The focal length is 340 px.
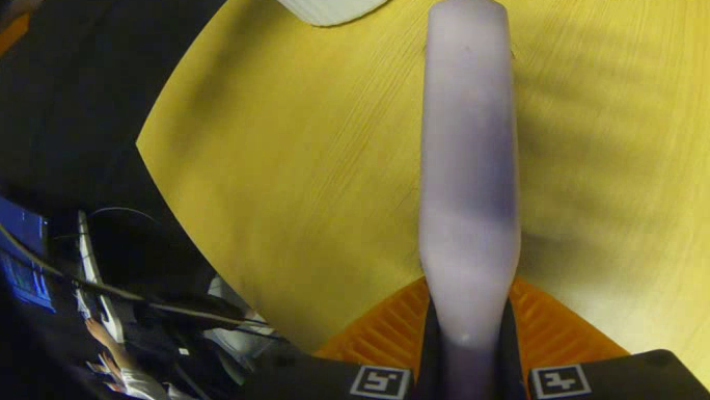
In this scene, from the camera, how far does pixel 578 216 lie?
0.13m

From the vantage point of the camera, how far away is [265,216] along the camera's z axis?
234mm

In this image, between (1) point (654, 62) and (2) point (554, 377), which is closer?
(2) point (554, 377)

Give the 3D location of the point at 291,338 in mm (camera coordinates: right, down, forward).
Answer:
(-54, 113, 222)

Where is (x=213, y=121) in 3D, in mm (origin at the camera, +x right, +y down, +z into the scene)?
(-136, -73, 280)

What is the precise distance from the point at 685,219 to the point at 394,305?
14.9cm

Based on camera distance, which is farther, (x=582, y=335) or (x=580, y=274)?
(x=580, y=274)

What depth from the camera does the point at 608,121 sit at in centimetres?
12.6

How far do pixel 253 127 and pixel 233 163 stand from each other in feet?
0.12

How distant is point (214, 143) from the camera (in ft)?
0.90

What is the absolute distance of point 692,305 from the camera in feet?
0.32

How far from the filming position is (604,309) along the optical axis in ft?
0.41

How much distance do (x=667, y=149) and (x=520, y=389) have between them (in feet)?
0.49

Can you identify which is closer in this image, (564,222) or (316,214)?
(564,222)

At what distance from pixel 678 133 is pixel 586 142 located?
0.181ft

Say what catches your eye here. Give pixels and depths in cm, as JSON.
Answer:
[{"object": "desktop", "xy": [678, 184], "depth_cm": 10.6}]

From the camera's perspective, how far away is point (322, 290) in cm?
20.8

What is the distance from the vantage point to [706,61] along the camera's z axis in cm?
9.0
